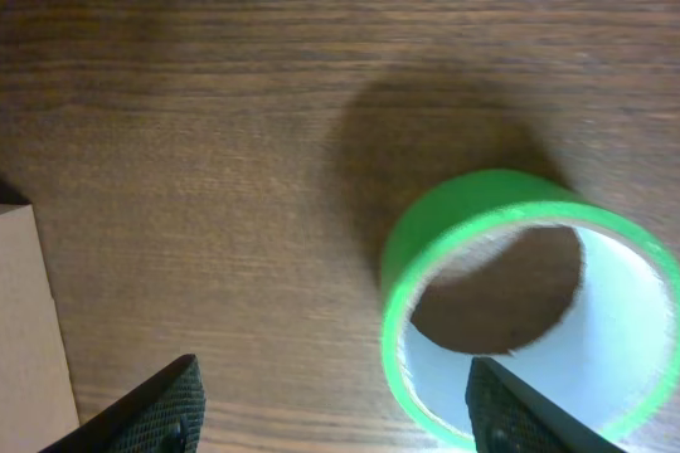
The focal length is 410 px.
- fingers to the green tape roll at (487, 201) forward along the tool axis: 4.2 cm
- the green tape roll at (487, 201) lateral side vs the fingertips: right
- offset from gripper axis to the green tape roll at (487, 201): right 4.4 cm, up 2.7 cm
